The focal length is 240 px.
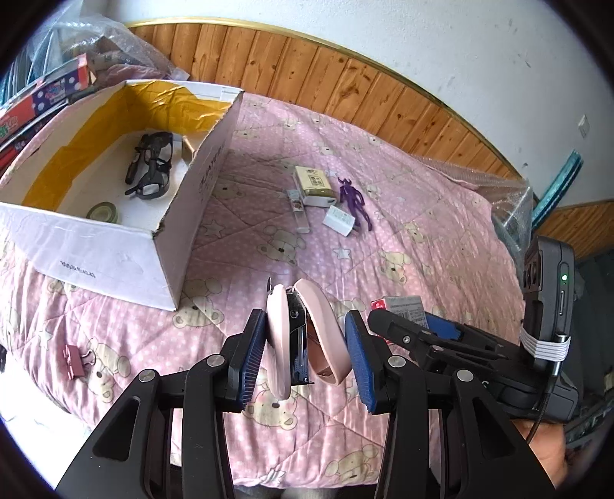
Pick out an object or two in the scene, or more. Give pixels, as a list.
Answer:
- white plaster wall (441, 42)

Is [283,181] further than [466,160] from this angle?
No

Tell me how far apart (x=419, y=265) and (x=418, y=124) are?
518mm

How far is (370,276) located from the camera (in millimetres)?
321

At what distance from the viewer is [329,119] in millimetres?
617

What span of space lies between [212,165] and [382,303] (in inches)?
8.76

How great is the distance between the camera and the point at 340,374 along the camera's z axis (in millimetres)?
103

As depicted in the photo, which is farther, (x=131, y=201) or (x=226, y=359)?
(x=131, y=201)

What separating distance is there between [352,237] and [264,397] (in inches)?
9.98

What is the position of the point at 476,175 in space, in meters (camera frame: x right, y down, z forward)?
(0.648, -0.299, 0.680)

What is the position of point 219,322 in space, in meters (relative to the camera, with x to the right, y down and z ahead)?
(-0.084, 0.067, 0.218)

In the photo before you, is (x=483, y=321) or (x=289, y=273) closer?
(x=289, y=273)

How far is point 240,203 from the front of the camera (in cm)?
31.9

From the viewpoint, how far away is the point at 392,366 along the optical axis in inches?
2.90

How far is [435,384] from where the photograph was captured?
6.6cm

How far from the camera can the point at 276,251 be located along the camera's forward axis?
293 mm

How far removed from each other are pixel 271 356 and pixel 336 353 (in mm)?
32

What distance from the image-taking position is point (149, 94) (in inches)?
10.37
